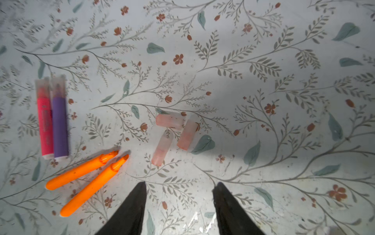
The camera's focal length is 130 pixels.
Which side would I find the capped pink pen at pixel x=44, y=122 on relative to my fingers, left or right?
left
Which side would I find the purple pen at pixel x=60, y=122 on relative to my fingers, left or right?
left
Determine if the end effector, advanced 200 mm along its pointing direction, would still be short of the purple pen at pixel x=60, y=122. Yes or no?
no
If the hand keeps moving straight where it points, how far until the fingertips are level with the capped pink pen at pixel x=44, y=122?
0.126 m
